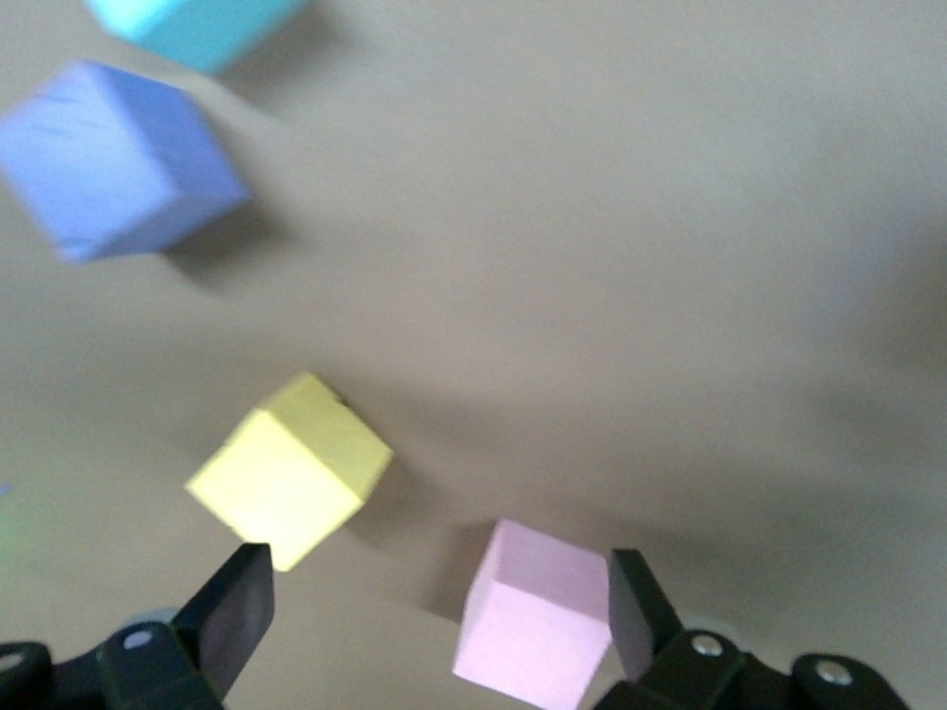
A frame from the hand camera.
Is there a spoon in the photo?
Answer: No, there is no spoon in the photo.
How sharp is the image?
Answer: Somewhat blurry and soft.
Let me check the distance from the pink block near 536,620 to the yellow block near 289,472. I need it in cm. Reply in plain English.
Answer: From the pink block near 536,620 to the yellow block near 289,472 it is 13.1cm.
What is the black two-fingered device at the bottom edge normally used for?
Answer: It is used for gripping and picking up objects.
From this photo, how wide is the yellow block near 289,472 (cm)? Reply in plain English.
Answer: The width across the yellow block near 289,472 works out to 7.9cm.
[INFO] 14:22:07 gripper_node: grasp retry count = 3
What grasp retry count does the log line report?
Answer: The log line reports a grasp retry count of 3.
